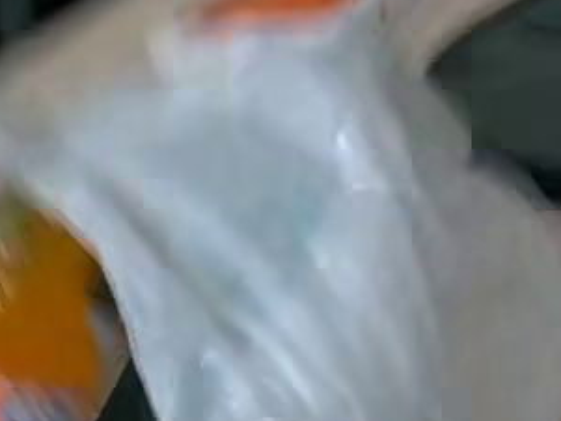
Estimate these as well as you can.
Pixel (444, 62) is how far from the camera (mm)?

374 mm.

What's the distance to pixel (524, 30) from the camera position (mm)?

375 mm.

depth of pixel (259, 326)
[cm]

6.6 cm.

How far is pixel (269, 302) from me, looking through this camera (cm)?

6.7 cm.

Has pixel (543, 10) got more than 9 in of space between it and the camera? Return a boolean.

True

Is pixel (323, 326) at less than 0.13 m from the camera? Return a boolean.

True

